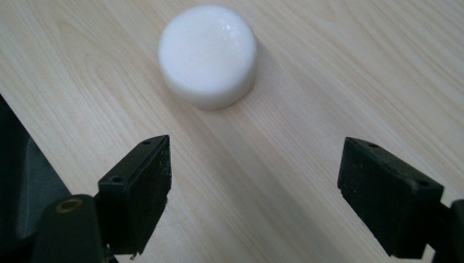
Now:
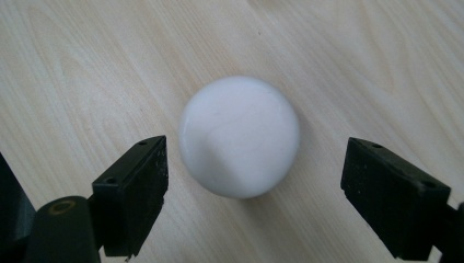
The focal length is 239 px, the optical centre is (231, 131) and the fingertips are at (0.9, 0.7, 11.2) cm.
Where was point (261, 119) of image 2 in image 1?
[222, 33]
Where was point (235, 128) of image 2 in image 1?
[203, 41]
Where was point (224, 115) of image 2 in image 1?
[193, 32]
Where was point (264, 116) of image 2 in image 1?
[225, 30]
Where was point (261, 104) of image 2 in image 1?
[222, 21]
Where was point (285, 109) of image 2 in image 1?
[241, 25]
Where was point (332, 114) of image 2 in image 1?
[288, 43]
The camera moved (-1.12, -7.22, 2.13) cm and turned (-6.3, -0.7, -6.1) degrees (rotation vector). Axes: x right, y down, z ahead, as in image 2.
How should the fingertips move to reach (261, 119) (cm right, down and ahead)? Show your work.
In image 1: (222, 33)
Lens distortion: small
With the camera's turn undone = (222, 33) rotated by (6.3, 0.7, 6.1) degrees = (237, 1)
Shift in y = 1 - 119 = -118 px
Pixels from centre = 1 - 131 = -130 px
Depth = (focal length * move down - pixels from centre * move ahead) / shift = (239 * (-7.22) - (-130) * 2.13) / (-118) = (-1725.58 - (-276.9)) / (-118) = -1448.68 / (-118) = 12.3 cm
Right of the camera = (x - centre x) * depth / focal length = (261 - 231) * 12.3 / 239 = 1.5 cm
Down from the camera = (y - centre y) * depth / focal length = (119 - 131) * 12.3 / 239 = -0.6 cm
Offset = (right, down, depth) - fingertips = (1.5, -0.6, 12.3) - (0.9, 0.7, 11.2) = (0.6, -1.3, 1.1) cm
Between the fingers? maybe
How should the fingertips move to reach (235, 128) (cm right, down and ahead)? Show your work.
In image 1: (203, 41)
Lens distortion: small
With the camera's turn undone = (203, 41) rotated by (6.3, 0.7, 6.1) degrees = (216, 7)
Shift in y = 7 - 128 = -121 px
Pixels from centre = 7 - 131 = -124 px
Depth = (focal length * move down - pixels from centre * move ahead) / shift = (239 * (-7.22) - (-124) * 2.13) / (-121) = (-1725.58 - (-264.12)) / (-121) = -1461.46 / (-121) = 12.1 cm
Right of the camera = (x - centre x) * depth / focal length = (235 - 231) * 12.1 / 239 = 0.2 cm
Down from the camera = (y - centre y) * depth / focal length = (128 - 131) * 12.1 / 239 = -0.2 cm
Offset = (right, down, depth) - fingertips = (0.2, -0.2, 12.1) - (0.9, 0.7, 11.2) = (-0.7, -0.9, 0.9) cm
Between the fingers? maybe
